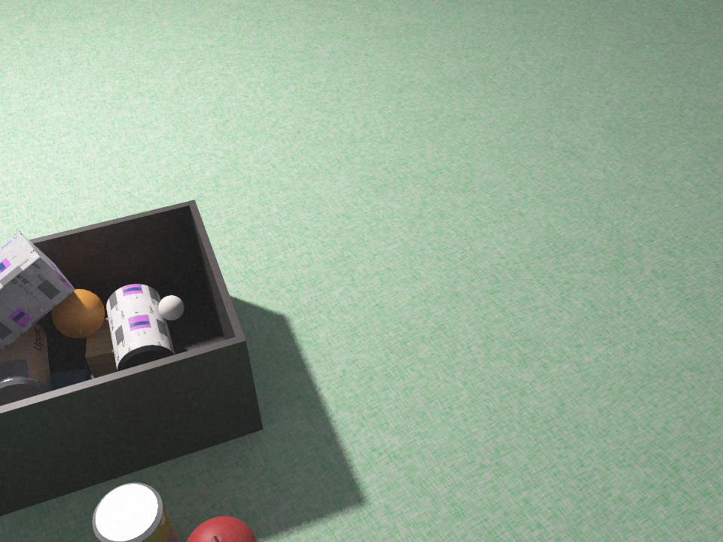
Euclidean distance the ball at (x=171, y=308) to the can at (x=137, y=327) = 1.8 in
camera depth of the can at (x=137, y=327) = 33.1 in
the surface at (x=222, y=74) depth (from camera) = 60.2 in
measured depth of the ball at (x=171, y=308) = 34.1 in
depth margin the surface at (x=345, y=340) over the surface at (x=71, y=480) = 6.8 in
